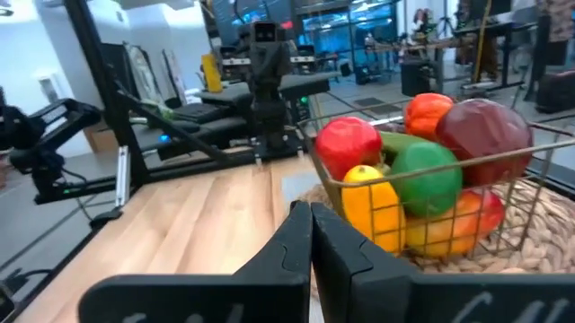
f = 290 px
[INFO] lens-to-pixel (239, 152) distance: 30.9 inches
[INFO] pixel (420, 177) depth value: 10.6 inches
[INFO] distance from pixel (239, 152) to pixel (157, 252): 15.2 inches
[INFO] line length pixel (420, 177) to pixel (546, 33): 177.8 inches
[INFO] estimated depth of pixel (157, 252): 17.5 inches
[INFO] measured distance pixel (15, 68) to pixel (542, 102): 248.9 inches
